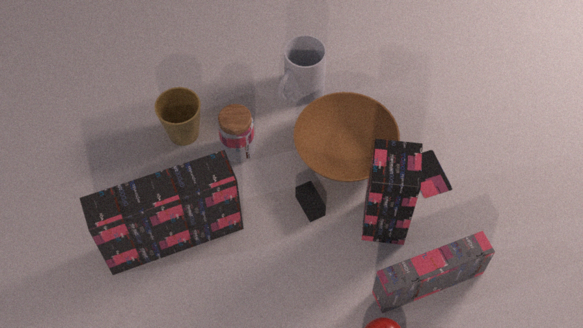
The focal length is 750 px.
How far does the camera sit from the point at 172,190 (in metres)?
1.10

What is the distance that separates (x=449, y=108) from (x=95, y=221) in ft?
2.21

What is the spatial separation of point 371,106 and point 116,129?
0.46 meters

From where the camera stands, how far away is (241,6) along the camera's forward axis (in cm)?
151.0

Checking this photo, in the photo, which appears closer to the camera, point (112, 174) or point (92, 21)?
point (112, 174)

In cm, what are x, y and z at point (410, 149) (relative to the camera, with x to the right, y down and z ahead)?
(17.6, -2.2, 110.2)

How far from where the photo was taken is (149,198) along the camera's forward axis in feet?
3.59

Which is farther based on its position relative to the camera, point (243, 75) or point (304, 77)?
point (243, 75)

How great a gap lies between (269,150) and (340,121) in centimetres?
13.9

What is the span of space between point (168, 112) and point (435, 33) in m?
0.55

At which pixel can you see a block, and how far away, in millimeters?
(310, 201), 1243 millimeters

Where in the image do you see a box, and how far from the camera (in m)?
[392, 191], 1.089 m

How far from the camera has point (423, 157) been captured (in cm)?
132.4

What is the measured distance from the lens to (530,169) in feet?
4.30

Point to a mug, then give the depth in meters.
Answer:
(303, 78), 1.319 meters

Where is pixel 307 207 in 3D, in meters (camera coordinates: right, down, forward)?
(0.026, 0.073, 1.236)

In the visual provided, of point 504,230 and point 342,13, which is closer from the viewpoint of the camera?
point 504,230

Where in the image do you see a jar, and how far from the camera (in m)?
(236, 132), 1.238 m

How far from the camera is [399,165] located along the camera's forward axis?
108.8 centimetres

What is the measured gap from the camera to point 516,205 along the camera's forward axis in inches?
50.21

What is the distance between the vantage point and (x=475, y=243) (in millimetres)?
1143
